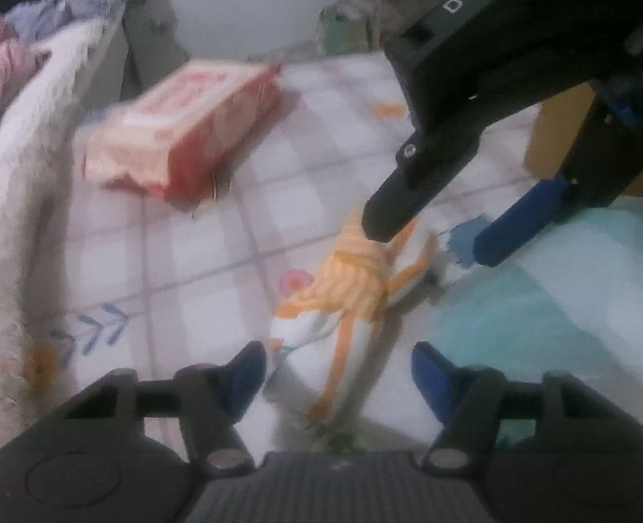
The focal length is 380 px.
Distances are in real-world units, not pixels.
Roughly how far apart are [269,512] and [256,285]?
0.18 metres

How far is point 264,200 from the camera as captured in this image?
276mm

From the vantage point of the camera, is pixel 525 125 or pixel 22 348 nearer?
pixel 22 348

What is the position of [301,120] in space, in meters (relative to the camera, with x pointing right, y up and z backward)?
(-0.021, 0.136, -0.347)

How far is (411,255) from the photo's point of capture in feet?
0.64

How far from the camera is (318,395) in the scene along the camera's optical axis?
0.15m

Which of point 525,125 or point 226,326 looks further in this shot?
point 525,125

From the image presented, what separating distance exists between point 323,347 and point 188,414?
94mm

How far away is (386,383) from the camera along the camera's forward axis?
0.18 m

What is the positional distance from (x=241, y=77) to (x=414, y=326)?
0.868ft

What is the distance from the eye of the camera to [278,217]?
0.865ft

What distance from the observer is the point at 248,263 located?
0.784 feet

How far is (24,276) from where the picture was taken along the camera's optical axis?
0.19 meters

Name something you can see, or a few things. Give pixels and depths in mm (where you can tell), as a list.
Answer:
- pale blue cushion [587, 301]: 116 mm
- checked bedsheet [214, 240]: 253 mm
- cream blanket roll [8, 200]

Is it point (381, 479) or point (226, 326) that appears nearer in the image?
point (381, 479)

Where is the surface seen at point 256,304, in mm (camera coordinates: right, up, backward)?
(-39, -26, -219)

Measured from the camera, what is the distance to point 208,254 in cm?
24.5

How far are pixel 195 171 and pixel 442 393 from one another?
24.4cm
